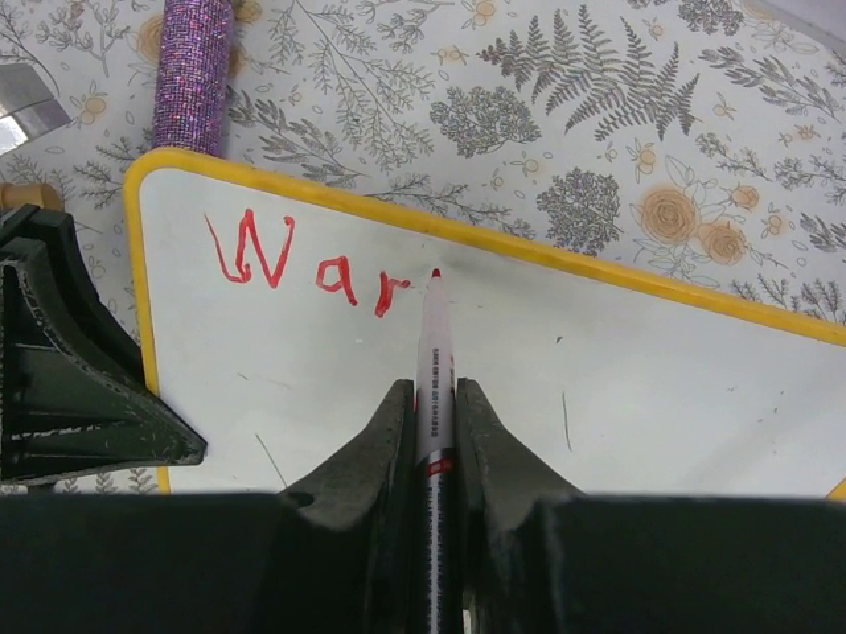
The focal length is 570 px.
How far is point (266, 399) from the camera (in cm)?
24.9
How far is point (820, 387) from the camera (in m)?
0.208
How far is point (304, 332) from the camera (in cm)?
22.5
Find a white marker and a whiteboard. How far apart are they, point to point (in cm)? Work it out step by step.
White marker: at (435, 604), depth ~ 8.6 cm
Whiteboard: at (673, 388), depth ~ 21.7 cm
Difference in the image plane ~ 9.2 cm
Depth difference = 21.7 - 8.6 = 13.1 cm
Total distance = sqrt(difference in the image plane**2 + depth difference**2) = sqrt(9.2**2 + 13.1**2) = 16.0 cm
